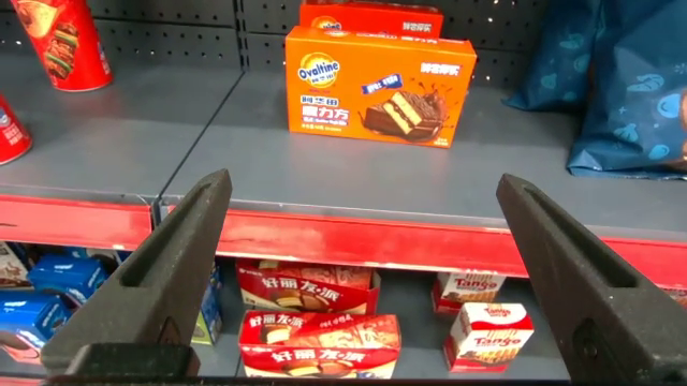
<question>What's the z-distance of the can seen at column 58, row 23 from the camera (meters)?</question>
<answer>0.351 m from the camera.</answer>
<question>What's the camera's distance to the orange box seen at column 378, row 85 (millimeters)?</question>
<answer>Approximately 302 mm.</answer>
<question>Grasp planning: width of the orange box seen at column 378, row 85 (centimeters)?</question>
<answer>9.3 cm wide.</answer>
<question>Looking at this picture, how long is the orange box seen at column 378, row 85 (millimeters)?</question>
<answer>156 mm or so.</answer>
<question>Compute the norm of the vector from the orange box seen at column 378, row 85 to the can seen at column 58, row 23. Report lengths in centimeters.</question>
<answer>My estimate is 33.1 cm.</answer>
